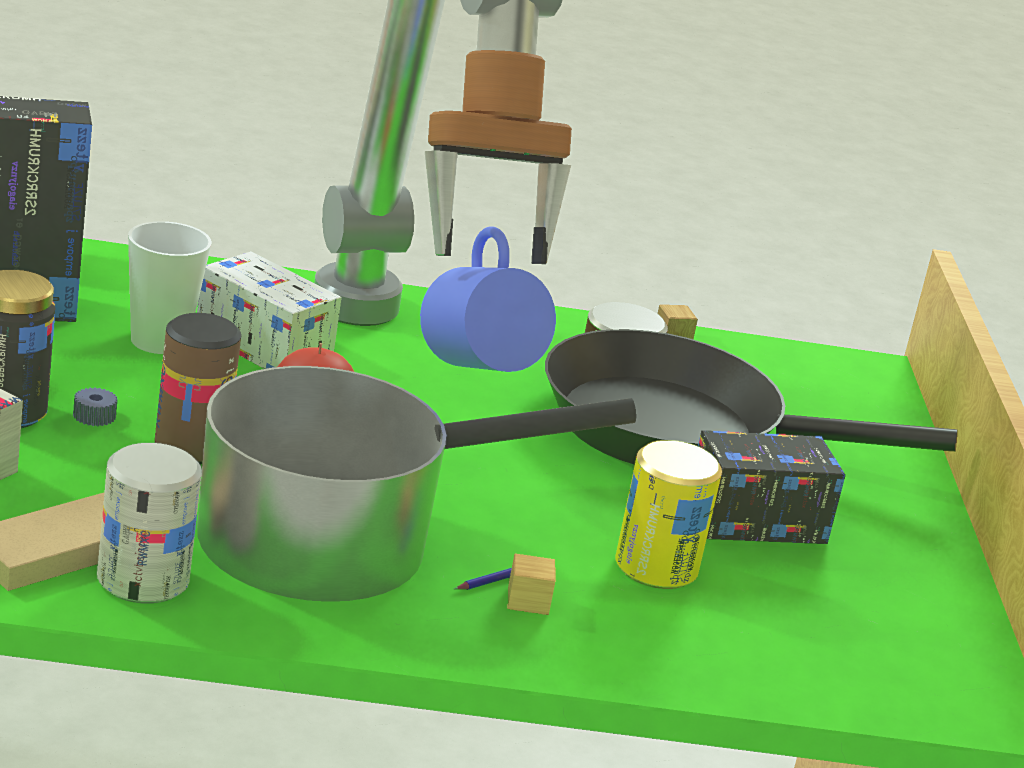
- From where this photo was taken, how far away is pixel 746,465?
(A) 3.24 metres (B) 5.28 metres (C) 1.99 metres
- C
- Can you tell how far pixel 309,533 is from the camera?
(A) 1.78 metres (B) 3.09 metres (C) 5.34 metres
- A
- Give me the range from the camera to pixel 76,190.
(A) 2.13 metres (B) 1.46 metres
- A
